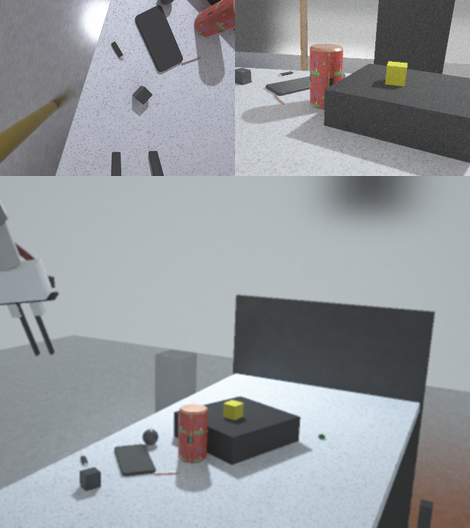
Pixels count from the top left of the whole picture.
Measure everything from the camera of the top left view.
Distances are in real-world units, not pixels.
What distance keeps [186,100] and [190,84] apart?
46 millimetres

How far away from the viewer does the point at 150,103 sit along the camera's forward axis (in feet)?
1.330

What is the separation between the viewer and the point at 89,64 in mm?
1218

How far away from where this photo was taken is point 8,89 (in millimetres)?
1162

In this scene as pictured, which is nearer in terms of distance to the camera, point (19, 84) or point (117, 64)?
point (117, 64)

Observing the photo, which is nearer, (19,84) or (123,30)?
(123,30)

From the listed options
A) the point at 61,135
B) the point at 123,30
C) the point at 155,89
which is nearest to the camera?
the point at 123,30

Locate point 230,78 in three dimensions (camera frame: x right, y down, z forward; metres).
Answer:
(0.312, -0.026, 0.428)

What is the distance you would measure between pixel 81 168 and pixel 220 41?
0.496m

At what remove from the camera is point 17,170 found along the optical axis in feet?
4.045

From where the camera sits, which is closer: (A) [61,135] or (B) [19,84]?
(B) [19,84]

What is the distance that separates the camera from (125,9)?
372 mm

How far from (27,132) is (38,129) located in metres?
0.570

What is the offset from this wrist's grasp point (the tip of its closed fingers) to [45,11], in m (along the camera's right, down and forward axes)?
(-0.544, -0.616, 1.013)

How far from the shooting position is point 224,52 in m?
0.418

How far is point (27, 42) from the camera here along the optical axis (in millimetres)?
1144

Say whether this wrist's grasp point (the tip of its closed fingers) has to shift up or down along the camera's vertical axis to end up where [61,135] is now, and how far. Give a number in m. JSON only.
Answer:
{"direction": "down", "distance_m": 0.330}

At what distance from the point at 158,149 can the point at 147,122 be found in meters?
0.084

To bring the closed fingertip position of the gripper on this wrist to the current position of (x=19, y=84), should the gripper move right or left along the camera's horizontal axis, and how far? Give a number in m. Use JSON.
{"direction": "left", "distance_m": 0.752}

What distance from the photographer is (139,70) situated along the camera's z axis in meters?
0.392

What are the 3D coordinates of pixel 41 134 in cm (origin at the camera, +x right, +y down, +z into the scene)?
(-60.2, 37.2, 122.8)

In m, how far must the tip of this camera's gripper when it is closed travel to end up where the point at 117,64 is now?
0.283

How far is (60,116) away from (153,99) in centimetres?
101.0

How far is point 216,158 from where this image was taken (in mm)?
449

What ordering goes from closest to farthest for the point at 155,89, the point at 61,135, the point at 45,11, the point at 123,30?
the point at 123,30
the point at 155,89
the point at 45,11
the point at 61,135

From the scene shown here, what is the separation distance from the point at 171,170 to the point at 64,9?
1215 millimetres

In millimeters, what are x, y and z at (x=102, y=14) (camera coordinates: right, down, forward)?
(-117, -569, 1190)
